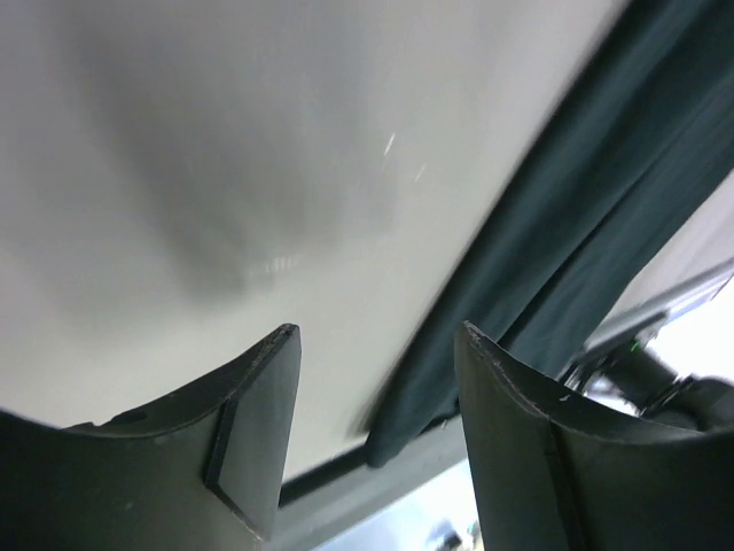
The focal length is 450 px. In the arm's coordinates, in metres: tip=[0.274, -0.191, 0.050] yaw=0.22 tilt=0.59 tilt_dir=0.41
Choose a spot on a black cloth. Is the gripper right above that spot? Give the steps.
Black cloth: pixel (635, 148)
Going straight down, the gripper lands at: (325, 273)
Error right in the picture ≈ 0.154 m
Error up in the picture ≈ 0.015 m
Picture right, in the arm's axes = (cos(yaw), sin(yaw)) = (cos(0.22), sin(0.22)) = (0.976, 0.218)
Picture up, in the arm's axes = (-sin(yaw), cos(yaw)) = (-0.218, 0.976)
Move = error right * picture right + error up * picture up = 0.154 * (0.976, 0.218) + 0.015 * (-0.218, 0.976) = (0.147, 0.048) m
Goal = tip + move = (0.274, -0.191) + (0.147, 0.048) = (0.421, -0.143) m
Distance to move = sqrt(0.147^2 + 0.048^2) = 0.155 m
Lined up (within 0.02 m)? 0.155 >= 0.02, so no
